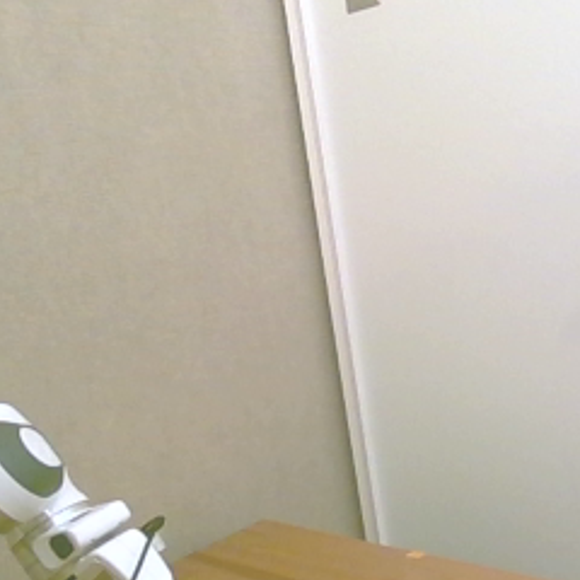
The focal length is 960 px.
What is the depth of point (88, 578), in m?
0.91
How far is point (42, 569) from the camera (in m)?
0.90
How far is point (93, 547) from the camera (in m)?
0.87
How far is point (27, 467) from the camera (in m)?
0.83
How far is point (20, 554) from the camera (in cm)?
90.9
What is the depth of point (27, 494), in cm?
83.0
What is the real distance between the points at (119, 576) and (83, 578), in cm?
6.7
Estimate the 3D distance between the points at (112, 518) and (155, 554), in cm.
5.3
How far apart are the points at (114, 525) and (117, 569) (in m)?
0.05
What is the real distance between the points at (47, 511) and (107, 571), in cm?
8.4
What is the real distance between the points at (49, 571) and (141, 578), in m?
0.10
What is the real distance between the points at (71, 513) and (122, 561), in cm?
9.0
